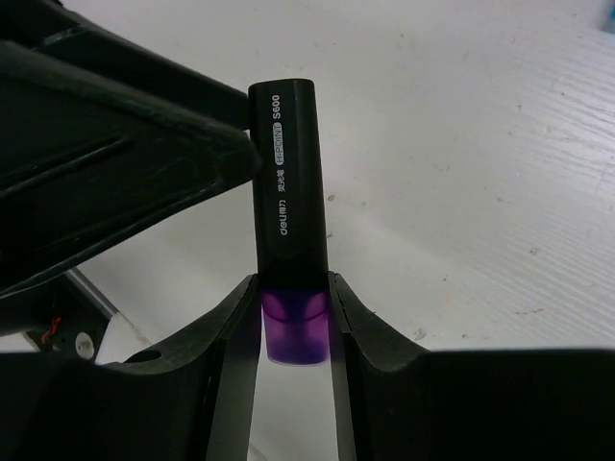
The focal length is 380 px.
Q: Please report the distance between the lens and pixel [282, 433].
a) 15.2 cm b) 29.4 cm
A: b
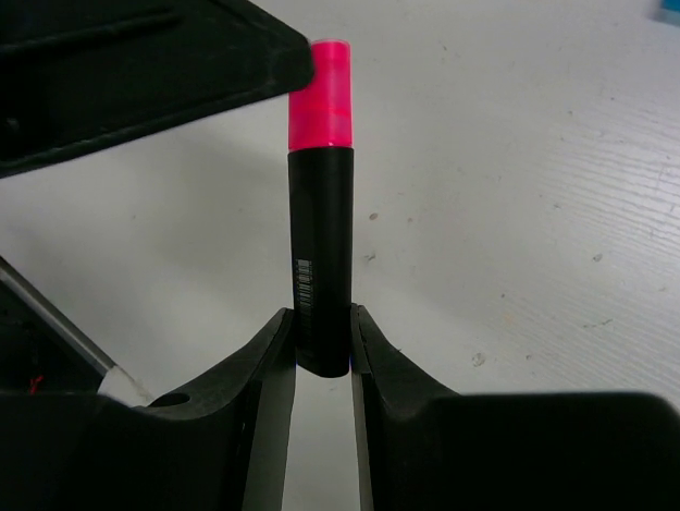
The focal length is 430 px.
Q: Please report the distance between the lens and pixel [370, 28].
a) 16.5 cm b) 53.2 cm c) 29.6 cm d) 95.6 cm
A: c
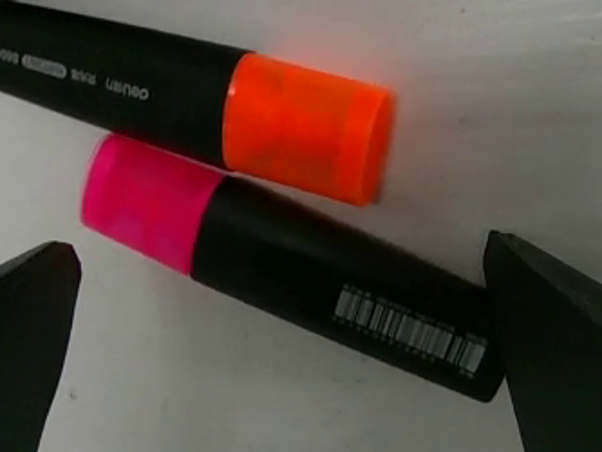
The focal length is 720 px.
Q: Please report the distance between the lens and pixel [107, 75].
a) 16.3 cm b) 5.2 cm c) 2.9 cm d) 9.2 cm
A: a
